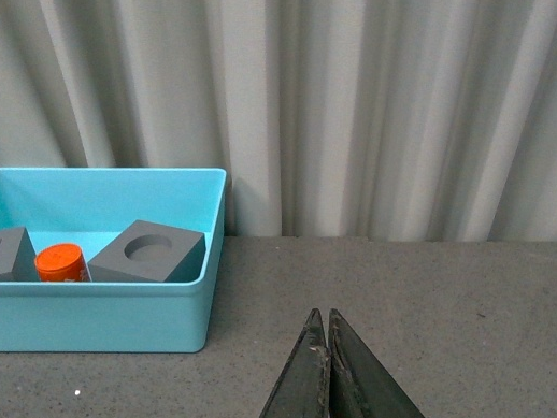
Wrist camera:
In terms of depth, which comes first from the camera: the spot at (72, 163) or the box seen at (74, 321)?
the box seen at (74, 321)
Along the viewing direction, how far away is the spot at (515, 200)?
24.9 inches
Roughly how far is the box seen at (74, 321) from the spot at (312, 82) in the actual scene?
15.0 inches
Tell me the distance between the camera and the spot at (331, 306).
19.4 inches
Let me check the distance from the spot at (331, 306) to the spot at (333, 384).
16.7 inches
